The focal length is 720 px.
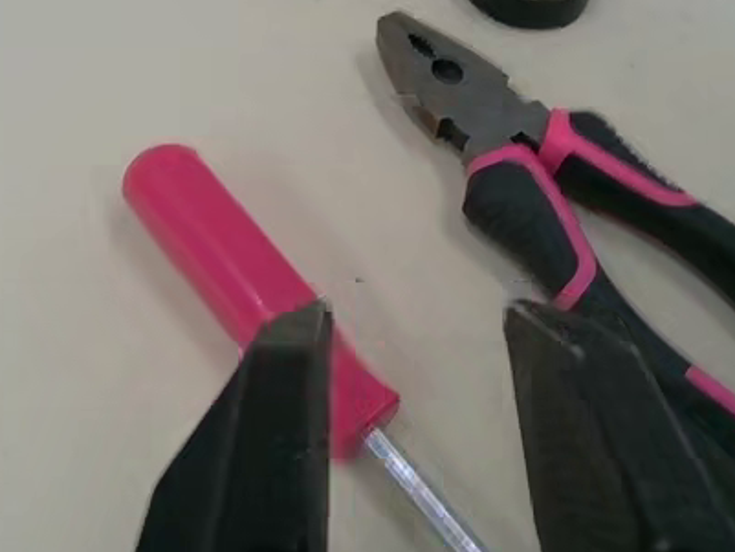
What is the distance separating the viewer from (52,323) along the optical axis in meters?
0.164

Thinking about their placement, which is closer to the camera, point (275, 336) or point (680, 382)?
point (275, 336)

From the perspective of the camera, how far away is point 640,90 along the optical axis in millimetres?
209

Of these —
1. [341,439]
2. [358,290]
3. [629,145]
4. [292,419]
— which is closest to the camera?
[292,419]

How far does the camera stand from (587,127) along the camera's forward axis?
18.5cm

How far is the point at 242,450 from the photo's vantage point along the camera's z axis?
0.221 ft

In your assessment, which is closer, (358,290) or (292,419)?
(292,419)

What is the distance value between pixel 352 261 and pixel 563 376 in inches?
4.13

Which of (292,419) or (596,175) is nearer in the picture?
(292,419)

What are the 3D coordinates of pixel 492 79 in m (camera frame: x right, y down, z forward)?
(0.034, -0.053, 0.194)

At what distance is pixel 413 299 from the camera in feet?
0.571

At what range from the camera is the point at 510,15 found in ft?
0.714

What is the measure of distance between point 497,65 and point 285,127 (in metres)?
0.066

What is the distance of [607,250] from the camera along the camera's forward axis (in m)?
0.183

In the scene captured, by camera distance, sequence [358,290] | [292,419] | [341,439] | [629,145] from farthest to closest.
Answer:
[629,145] > [358,290] > [341,439] > [292,419]

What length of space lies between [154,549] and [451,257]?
0.127m

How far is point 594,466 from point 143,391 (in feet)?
0.376

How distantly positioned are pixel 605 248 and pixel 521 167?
3.0 centimetres

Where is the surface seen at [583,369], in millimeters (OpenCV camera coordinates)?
(22, 9, 73)

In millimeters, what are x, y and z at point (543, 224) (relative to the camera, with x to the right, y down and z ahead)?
(42, -12, 171)

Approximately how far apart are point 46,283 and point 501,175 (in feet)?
0.368

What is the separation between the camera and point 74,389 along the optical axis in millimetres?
157

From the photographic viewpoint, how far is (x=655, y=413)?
0.226 ft
